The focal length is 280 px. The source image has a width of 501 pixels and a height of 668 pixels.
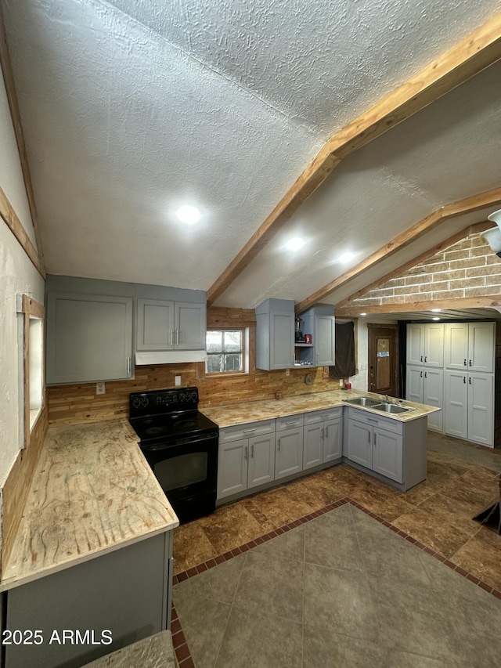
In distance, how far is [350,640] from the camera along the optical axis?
5.49 feet

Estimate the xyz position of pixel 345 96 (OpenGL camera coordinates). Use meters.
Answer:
(0.46, 1.15, -1.34)

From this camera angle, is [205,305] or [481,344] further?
[481,344]

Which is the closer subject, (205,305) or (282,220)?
(282,220)

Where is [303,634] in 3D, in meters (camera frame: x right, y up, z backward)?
(0.33, -1.86, -1.70)

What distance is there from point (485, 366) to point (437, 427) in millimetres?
1429

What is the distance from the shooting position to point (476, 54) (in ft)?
3.56

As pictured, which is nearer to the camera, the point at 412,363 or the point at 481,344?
the point at 481,344

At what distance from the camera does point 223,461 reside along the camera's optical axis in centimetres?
289

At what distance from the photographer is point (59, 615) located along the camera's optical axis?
47.1 inches

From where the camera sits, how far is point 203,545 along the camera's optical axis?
94.4 inches

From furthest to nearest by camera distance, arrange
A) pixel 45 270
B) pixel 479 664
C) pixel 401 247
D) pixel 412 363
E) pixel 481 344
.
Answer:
pixel 412 363 > pixel 481 344 > pixel 401 247 > pixel 45 270 > pixel 479 664

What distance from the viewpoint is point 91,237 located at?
204 cm

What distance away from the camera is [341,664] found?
5.11ft

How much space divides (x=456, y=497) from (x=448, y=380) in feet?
7.68

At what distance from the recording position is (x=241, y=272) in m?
2.79

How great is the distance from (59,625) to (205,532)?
1.53m

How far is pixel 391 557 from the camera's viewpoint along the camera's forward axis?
7.52 ft

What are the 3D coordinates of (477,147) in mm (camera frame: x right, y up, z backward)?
(1423, 1170, -1733)

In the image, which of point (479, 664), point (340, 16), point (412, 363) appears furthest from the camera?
point (412, 363)

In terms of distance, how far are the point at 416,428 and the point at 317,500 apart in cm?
148

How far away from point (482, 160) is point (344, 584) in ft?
10.4

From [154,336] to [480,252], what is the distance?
3558 mm
